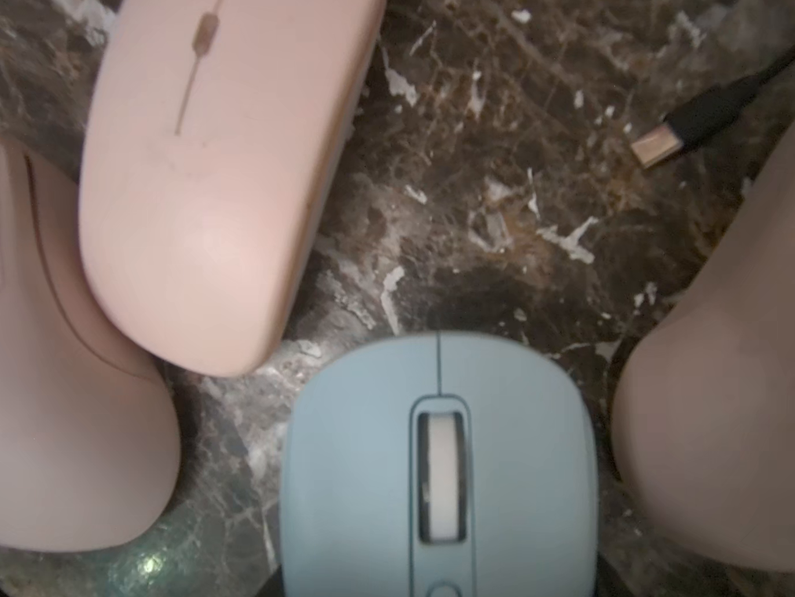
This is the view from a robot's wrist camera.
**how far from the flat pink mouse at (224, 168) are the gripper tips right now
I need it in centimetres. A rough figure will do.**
10 centimetres.

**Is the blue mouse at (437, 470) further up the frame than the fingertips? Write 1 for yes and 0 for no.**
1.

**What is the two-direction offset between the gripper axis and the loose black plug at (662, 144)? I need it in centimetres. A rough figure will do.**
Right by 5 centimetres, up by 8 centimetres.

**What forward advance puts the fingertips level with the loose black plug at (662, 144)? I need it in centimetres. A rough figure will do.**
4 centimetres.

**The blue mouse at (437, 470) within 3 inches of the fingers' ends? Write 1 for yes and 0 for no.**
1

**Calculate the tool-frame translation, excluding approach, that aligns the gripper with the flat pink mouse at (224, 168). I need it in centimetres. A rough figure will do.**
Left by 5 centimetres, up by 8 centimetres.

